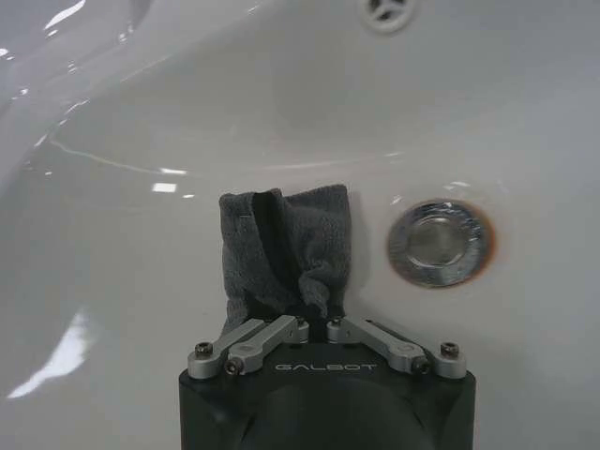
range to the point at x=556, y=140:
8 inches.
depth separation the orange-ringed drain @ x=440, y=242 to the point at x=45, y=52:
3 inches.
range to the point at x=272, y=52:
9 inches.
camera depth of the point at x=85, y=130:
11 inches.
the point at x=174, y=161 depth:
11 inches.
